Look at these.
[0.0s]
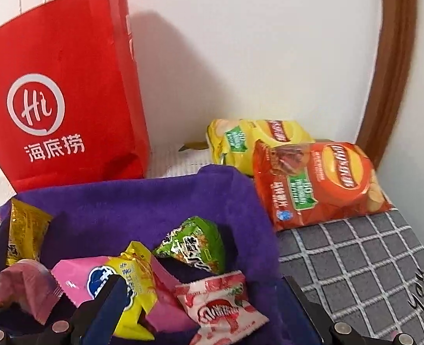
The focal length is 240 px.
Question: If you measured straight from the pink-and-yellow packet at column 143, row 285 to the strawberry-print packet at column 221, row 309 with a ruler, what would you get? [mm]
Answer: Around 67 millimetres.

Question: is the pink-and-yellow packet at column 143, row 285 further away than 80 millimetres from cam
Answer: Yes.

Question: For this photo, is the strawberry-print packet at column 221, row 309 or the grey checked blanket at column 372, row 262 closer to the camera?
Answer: The strawberry-print packet.

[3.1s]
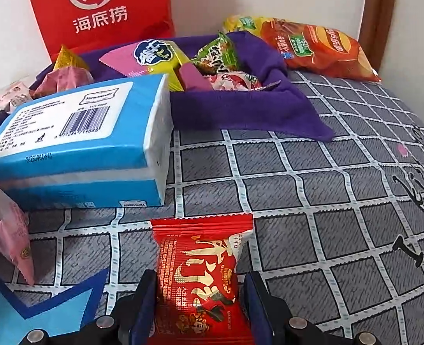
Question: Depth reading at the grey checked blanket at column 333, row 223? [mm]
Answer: Around 145 millimetres.

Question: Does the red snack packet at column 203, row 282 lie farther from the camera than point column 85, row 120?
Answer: No.

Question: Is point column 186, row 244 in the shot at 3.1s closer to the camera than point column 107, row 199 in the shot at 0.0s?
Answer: Yes.

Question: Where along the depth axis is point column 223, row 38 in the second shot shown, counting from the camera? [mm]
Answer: Around 252 millimetres.

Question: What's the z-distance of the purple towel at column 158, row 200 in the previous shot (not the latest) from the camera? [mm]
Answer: Around 283 millimetres.

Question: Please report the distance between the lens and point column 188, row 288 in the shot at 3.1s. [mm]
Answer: Around 95 millimetres.

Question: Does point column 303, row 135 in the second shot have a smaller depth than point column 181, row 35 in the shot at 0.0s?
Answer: Yes.

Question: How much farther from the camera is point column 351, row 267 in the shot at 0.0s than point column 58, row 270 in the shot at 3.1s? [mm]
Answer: 100 millimetres.

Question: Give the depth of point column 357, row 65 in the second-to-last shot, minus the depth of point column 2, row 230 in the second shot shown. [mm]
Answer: 290 millimetres.

